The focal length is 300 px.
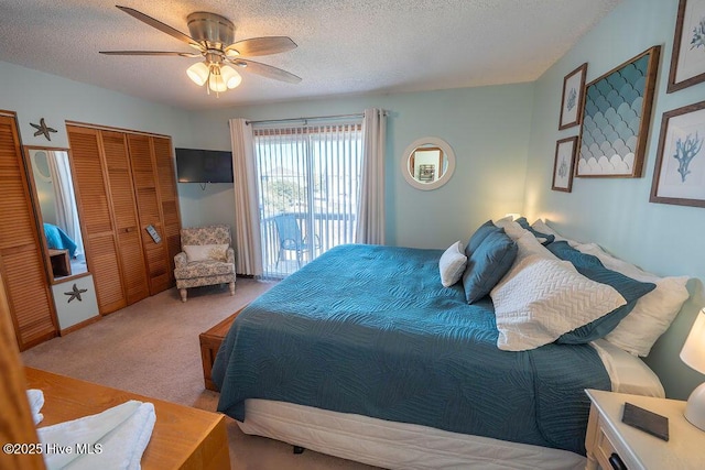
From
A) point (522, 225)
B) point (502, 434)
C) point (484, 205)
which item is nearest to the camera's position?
point (502, 434)

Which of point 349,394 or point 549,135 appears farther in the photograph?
point 549,135

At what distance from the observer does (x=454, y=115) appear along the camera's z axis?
128 inches

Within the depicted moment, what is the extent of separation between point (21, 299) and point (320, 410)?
111 inches

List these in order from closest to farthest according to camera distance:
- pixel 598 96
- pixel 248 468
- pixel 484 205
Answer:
1. pixel 248 468
2. pixel 598 96
3. pixel 484 205

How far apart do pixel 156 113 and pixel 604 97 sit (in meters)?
4.36

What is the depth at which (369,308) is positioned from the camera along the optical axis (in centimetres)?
168

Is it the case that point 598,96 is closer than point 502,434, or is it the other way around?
point 502,434

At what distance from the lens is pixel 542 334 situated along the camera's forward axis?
1329 mm

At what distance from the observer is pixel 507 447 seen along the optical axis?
1.32m

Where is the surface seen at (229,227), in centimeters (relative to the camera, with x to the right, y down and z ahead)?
(-170, -11, 422)

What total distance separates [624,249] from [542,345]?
0.79 meters

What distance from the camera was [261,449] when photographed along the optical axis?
1.66 metres

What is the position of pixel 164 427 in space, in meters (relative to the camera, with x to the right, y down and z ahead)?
(-0.59, 0.60, 0.95)

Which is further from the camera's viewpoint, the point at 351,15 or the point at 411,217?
the point at 411,217

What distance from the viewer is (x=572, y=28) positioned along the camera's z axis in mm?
1980

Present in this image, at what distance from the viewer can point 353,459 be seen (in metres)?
1.54

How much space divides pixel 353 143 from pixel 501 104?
5.30 ft

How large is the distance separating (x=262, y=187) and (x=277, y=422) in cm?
302

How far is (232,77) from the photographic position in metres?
1.96

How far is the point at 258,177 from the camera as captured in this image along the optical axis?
401cm

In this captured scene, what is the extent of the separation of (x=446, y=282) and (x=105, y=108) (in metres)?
3.74

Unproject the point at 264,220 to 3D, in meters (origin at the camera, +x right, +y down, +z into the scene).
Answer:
(-1.19, -0.19, 4.13)
